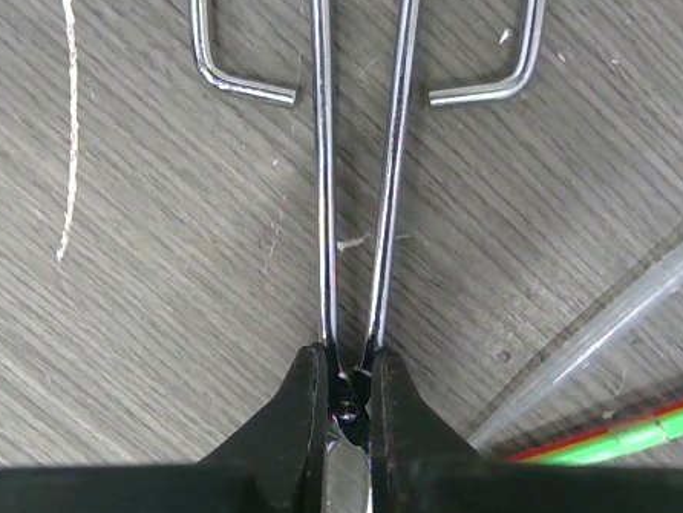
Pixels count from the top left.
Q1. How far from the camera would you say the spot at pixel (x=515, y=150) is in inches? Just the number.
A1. 5.4

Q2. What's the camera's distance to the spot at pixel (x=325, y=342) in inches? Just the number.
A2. 5.8

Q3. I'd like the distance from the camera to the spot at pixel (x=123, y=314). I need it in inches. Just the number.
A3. 6.0

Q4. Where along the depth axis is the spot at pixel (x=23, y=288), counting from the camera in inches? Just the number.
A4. 6.1

